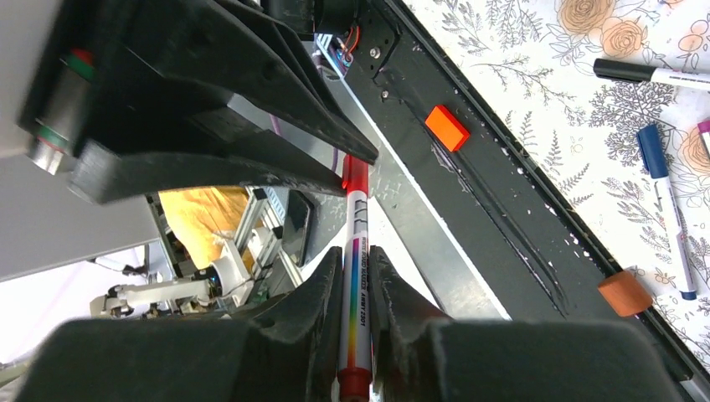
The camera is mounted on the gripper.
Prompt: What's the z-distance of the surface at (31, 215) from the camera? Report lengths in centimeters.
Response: 184cm, roughly.

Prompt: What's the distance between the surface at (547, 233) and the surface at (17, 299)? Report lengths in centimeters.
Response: Looks like 336cm.

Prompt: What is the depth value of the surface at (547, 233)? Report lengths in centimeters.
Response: Estimated at 36cm.

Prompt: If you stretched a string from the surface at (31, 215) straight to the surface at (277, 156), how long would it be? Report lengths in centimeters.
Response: Roughly 235cm.

